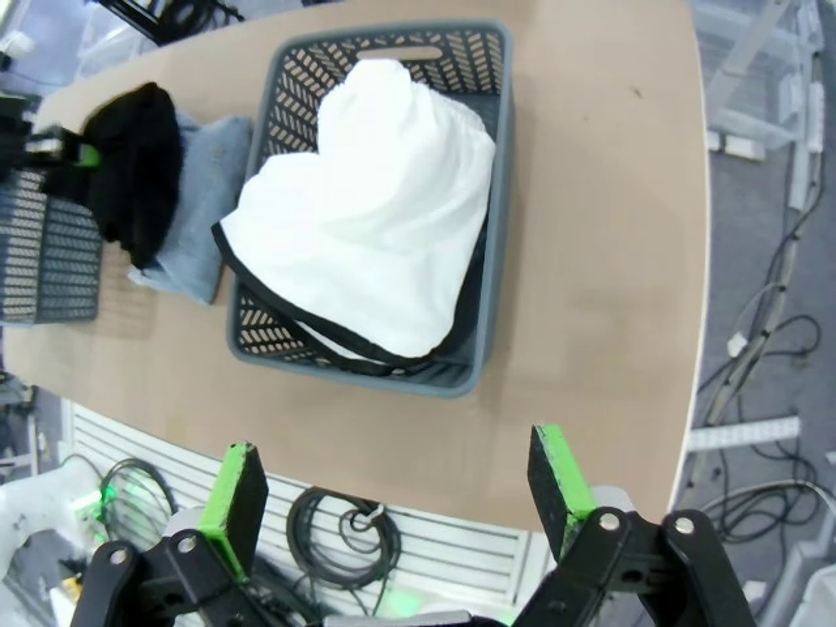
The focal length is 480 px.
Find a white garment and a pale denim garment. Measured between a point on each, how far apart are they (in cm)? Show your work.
White garment: at (358, 231), depth ≈ 33.3 cm
Pale denim garment: at (187, 268), depth ≈ 51.2 cm
Difference across the image ≈ 22.8 cm
Depth difference = 51.2 - 33.3 = 17.9 cm
Distance = √(difference across the image² + depth difference²) = √(22.8² + 17.9²) = 29.0 cm
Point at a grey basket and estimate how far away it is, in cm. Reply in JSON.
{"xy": [472, 71], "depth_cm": 40.8}
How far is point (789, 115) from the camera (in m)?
0.996
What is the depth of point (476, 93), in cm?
45.0
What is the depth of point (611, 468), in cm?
42.1
